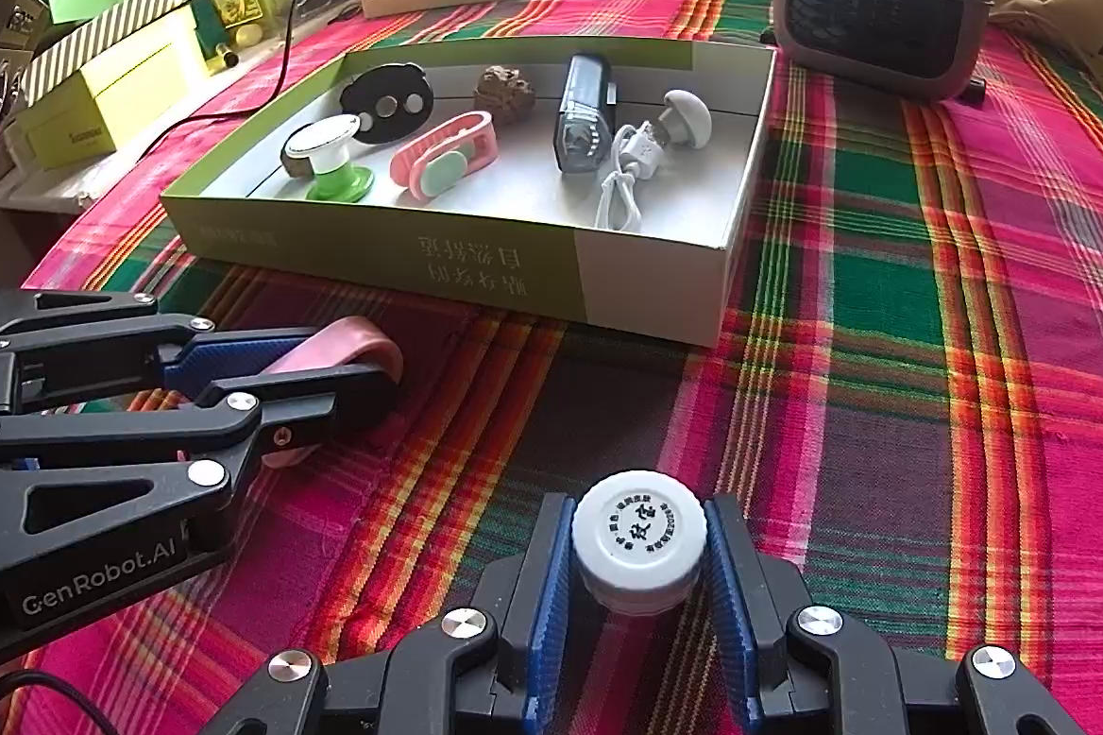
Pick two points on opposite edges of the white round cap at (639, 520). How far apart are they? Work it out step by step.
Real span ≈ 3.0 cm
Opposite edges: (639, 470), (639, 614)
Span in the image = 614 - 470 = 144 px
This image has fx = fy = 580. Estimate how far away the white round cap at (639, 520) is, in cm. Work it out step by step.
Distance = focal length * real span / span in the image = 580 * 3.0 / 144 = 12.1 cm
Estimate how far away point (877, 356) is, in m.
0.16
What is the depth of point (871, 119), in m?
0.25
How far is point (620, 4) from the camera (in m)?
0.40
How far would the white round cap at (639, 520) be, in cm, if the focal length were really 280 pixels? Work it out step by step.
Distance = focal length * real span / span in the image = 280 * 3.0 / 144 = 5.8 cm
